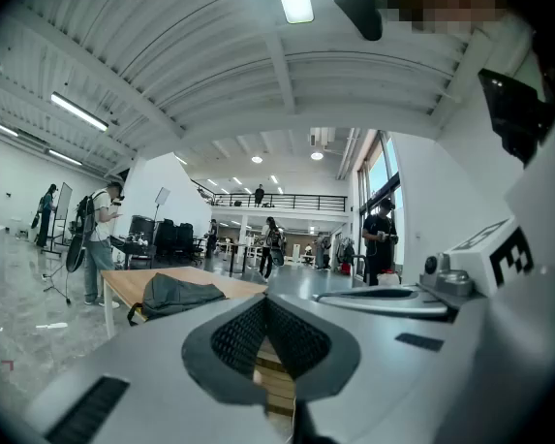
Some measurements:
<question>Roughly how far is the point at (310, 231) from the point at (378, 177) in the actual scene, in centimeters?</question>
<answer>406 centimetres</answer>
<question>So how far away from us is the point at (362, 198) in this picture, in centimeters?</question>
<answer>564 centimetres</answer>
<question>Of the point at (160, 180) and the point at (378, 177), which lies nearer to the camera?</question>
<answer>the point at (160, 180)</answer>
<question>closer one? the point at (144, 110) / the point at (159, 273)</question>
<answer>the point at (159, 273)</answer>
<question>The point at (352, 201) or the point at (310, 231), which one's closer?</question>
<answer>the point at (352, 201)</answer>
